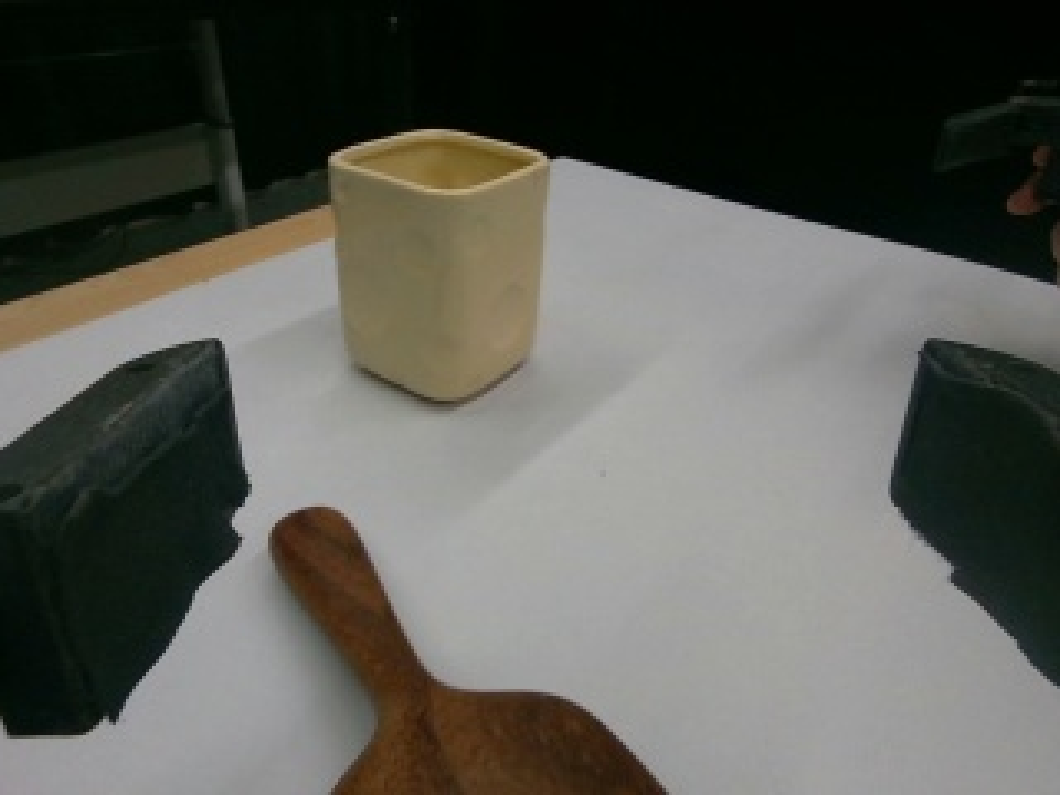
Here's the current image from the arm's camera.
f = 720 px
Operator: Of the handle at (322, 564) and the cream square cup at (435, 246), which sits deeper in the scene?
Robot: cream square cup
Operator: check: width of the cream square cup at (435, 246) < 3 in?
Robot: No.
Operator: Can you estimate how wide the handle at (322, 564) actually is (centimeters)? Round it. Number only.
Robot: 2
